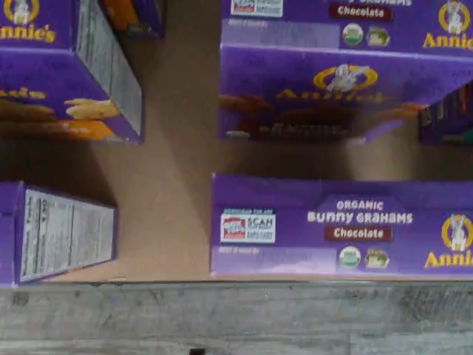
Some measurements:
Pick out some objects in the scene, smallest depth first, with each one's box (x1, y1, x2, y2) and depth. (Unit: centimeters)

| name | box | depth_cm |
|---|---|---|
| purple snack box | [211, 175, 473, 280] | 20.0 |
| purple snack box | [0, 182, 118, 287] | 22.8 |
| purple snack box | [0, 0, 143, 143] | 23.1 |
| purple snack box | [219, 0, 473, 142] | 23.4 |
| purple snack box | [419, 83, 473, 144] | 36.9 |

